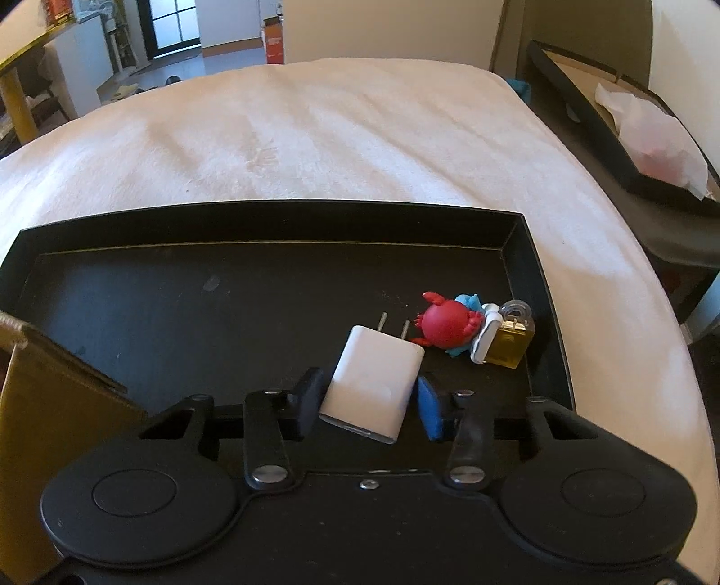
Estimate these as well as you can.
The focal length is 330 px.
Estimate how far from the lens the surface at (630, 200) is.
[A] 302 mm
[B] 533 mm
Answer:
A
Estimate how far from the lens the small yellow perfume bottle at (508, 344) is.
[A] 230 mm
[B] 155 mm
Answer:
B
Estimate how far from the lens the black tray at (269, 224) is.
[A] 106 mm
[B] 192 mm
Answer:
B
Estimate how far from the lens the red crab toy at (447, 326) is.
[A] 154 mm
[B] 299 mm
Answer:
A
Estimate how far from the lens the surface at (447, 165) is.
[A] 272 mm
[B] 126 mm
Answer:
A
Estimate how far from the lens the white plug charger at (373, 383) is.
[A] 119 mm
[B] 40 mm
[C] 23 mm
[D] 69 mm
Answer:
A
